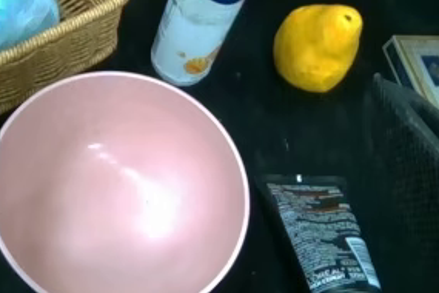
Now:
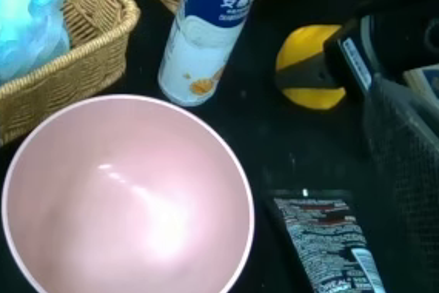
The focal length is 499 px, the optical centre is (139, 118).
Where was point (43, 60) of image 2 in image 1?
[31, 32]
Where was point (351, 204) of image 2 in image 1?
[346, 191]
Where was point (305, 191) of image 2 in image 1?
[299, 177]
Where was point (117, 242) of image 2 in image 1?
[105, 226]
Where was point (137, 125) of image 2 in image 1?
[129, 104]
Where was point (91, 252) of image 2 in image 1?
[77, 235]
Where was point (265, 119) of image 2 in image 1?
[260, 101]
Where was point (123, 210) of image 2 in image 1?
[112, 192]
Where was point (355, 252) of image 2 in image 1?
[349, 240]
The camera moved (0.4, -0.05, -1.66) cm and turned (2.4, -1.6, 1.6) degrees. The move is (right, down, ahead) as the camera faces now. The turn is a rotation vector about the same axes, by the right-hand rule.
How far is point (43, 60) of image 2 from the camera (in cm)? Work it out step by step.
Match in image 1: (31, 32)
Lens distortion: small
With the camera's turn undone = (31, 32) rotated by (-2.4, 1.6, -1.6) degrees = (44, 57)
Parallax in y = 57 - 60 = -3 px, too small to triangulate
Depth ≈ 34.7 cm
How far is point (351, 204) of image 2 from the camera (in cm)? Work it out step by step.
Match in image 1: (346, 191)
Lens distortion: small
With the camera's turn undone = (346, 191) rotated by (-2.4, 1.6, -1.6) degrees = (366, 207)
Parallax in x = 366 - 351 = 15 px
Pixels from centre = 366 - 139 = 227 px
Depth = (focal length * move right - pixels from centre * move ahead) / parallax = (499 * 0.4 - 227 * (-1.66)) / 15 = (199.6 - (-376.82)) / 15 = 576.42 / 15 = 38.4 cm
